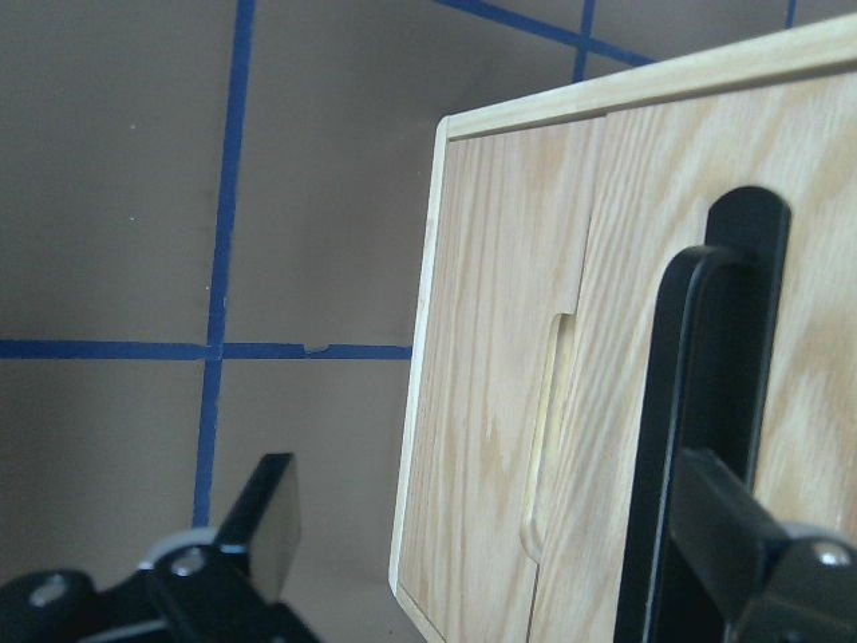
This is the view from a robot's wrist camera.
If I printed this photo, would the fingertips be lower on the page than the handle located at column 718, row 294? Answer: Yes
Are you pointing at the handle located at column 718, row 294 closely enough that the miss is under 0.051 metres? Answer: No
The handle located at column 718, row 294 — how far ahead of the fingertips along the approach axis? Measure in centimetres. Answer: 5.5
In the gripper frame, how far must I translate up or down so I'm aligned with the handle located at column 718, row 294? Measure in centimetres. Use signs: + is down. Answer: -3.7
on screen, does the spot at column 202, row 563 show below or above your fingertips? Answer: Below
